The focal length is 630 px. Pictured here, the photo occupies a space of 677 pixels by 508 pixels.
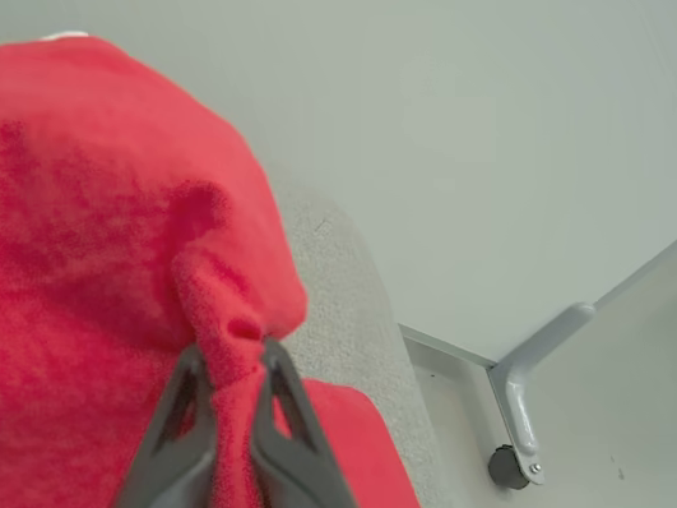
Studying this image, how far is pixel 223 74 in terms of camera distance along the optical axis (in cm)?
69.6

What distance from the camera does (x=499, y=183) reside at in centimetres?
84.0

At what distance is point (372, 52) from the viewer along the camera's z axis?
2.315 feet

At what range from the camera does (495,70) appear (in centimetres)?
73.8

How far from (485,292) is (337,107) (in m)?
0.385

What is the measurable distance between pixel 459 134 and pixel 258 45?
10.17 inches

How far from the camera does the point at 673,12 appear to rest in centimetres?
72.0

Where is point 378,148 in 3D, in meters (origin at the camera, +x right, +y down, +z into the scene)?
(0.045, -0.123, 0.787)

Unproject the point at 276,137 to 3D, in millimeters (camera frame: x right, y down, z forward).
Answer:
(-73, -136, 756)

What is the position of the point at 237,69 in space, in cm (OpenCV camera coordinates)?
(-10.8, -19.9, 69.4)

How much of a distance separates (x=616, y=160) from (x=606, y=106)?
0.263 feet

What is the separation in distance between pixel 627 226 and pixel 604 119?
0.182 m

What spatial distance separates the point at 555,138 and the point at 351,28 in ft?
0.923

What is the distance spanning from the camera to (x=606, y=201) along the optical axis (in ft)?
2.886

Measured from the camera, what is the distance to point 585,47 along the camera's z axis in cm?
73.4

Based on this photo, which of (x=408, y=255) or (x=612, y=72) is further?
(x=408, y=255)

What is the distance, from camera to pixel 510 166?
826 mm

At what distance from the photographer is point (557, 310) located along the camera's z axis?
1.012 meters

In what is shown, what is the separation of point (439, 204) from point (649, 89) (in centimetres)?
24.9
